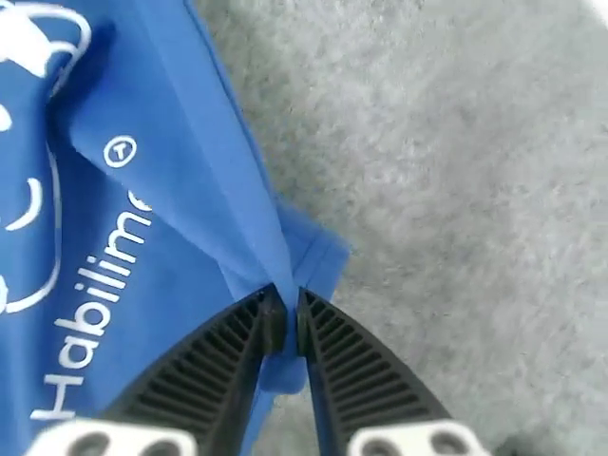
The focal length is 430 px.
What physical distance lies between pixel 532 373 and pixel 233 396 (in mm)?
214

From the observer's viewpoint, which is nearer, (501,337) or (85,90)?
(85,90)

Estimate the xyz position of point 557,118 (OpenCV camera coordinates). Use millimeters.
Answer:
(130, -59, 230)

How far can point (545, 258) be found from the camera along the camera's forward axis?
0.237 m

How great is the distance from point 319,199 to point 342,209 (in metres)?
0.013

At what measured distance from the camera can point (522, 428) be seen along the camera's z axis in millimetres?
245

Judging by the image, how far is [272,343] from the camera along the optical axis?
4.74 inches

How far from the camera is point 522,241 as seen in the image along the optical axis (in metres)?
0.233

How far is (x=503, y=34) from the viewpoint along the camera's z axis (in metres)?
0.217

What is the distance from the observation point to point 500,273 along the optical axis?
0.231 m

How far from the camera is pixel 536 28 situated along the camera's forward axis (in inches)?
8.71

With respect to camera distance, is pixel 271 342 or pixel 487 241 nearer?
pixel 271 342

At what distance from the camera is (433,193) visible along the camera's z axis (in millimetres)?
217

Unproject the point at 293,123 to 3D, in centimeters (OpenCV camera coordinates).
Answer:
(-0.9, -4.8, 19.6)

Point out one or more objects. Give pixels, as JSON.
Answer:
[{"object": "blue shirt", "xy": [171, 161]}]

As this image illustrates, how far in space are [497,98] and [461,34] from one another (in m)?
0.037

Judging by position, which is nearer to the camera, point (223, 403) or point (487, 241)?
point (223, 403)

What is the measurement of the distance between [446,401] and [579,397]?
0.291ft
